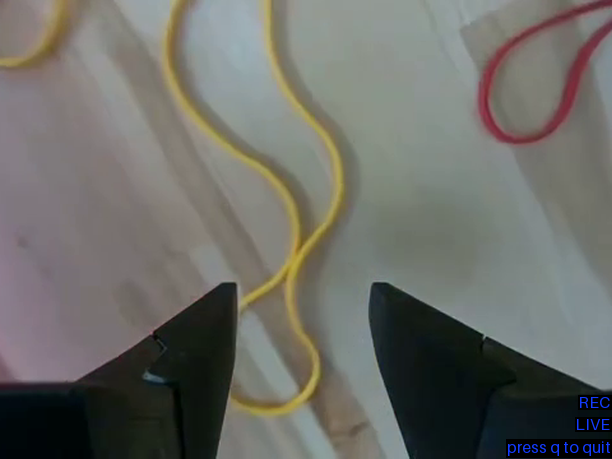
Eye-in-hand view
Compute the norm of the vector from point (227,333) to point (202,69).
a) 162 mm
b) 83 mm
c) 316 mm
b

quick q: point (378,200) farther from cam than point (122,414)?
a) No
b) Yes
b

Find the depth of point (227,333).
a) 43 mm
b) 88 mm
b

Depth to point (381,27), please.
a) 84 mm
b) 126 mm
b

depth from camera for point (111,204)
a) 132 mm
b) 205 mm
a

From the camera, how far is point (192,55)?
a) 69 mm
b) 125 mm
b

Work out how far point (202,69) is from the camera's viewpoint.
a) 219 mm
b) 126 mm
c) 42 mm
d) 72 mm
b

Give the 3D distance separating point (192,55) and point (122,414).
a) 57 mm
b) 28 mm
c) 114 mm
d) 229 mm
c

